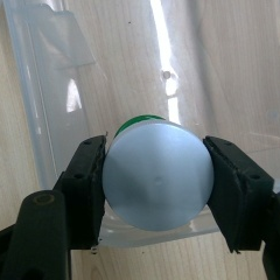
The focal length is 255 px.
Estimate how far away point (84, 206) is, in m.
0.07
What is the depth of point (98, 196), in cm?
8.1
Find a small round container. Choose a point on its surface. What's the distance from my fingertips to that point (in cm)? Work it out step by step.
Where the fingertips would meet: at (152, 154), depth ≈ 11.2 cm
Small round container: at (158, 175), depth ≈ 8.6 cm
Ahead = object depth - fingertip depth = 8.6 - 11.2 = -2.6 cm
Right of the fingertips ≈ 0.0 cm
Down from the fingertips ≈ 0.6 cm
Total distance = √(ahead² + right² + down²) = √((-2.6)² + 0.0² + 0.6²) = 2.7 cm
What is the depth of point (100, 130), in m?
0.20
